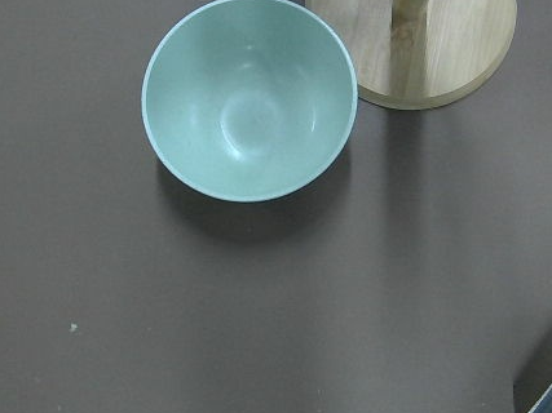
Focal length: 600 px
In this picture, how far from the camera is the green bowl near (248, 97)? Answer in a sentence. The distance from the camera to the green bowl near (248, 97) comes out to 41.6 cm.
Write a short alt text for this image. Empty teal bowl on a grey surface
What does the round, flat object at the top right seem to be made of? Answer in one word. Wood
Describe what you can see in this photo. An empty pale teal bowl sits on a plain dark grey surface, seen from above. Beside it is part of a round, light wooden object with something upright on it. A small part of another object shows at the bottom right corner.
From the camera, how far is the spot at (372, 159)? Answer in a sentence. The camera is separated from the spot at (372, 159) by 41.1 cm.
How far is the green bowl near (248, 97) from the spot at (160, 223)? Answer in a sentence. Taking depth into account, the green bowl near (248, 97) and the spot at (160, 223) are 10.7 cm apart.
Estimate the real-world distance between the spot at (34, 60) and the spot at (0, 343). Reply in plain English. Straight-line distance, the spot at (34, 60) to the spot at (0, 343): 20.3 cm.
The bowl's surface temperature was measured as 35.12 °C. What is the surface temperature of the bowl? The bowl's surface temperature is 35.12 °C.
